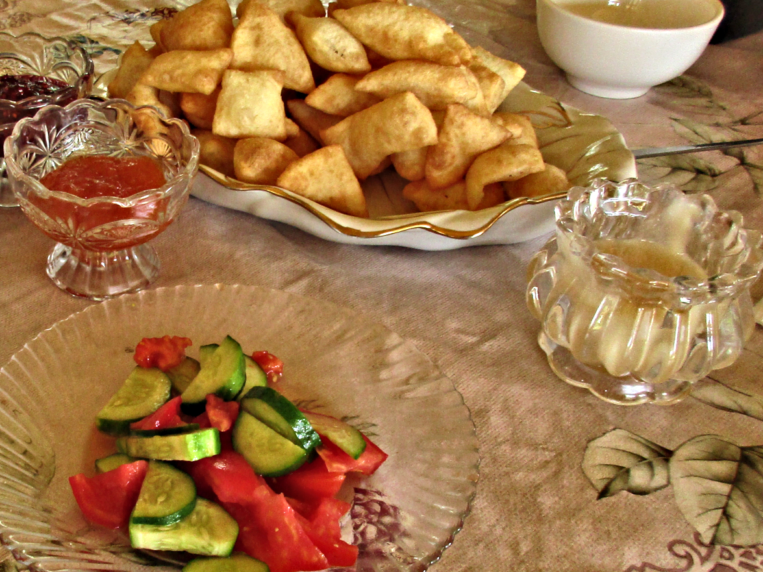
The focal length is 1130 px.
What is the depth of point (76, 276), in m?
0.527
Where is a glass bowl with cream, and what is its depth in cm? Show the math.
Pixel: (643, 290)
Endpoints: (540, 331), (760, 242)
Apparent span = √((760 - 540)² + (331 - 242)²) = 237 px
Real span ≈ 10.1 cm
Depth = focal length × real span / apparent span = 1130 × 10.1 / 237 = 48.2 cm
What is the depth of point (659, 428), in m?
0.477
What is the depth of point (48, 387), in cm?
43.8
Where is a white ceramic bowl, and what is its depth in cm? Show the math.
Pixel: (624, 26)
Endpoints: (538, 24), (715, 28)
Apparent span = √((715 - 538)² + (28 - 24)²) = 177 px
Real span ≈ 10.9 cm
Depth = focal length × real span / apparent span = 1130 × 10.9 / 177 = 69.6 cm
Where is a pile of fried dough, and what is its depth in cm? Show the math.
Pixel: (338, 93)
Endpoints: (132, 46), (564, 174)
Apparent span = √((564 - 132)² + (174 - 46)²) = 451 px
Real span ≈ 22.8 cm
Depth = focal length × real span / apparent span = 1130 × 22.8 / 451 = 57.1 cm
